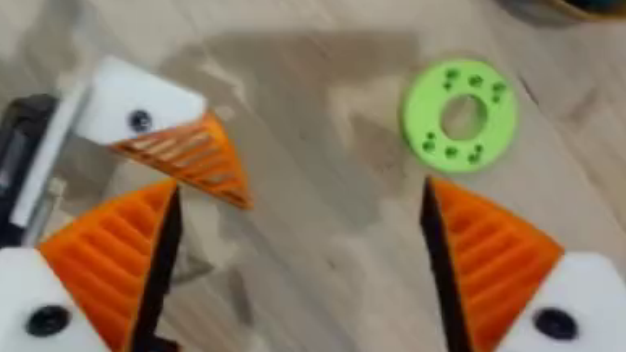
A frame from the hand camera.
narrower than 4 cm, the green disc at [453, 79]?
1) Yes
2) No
2) No
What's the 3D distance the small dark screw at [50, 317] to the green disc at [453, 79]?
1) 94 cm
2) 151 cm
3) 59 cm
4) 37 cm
4) 37 cm
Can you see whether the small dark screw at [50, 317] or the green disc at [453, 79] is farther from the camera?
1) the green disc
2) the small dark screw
1) the green disc
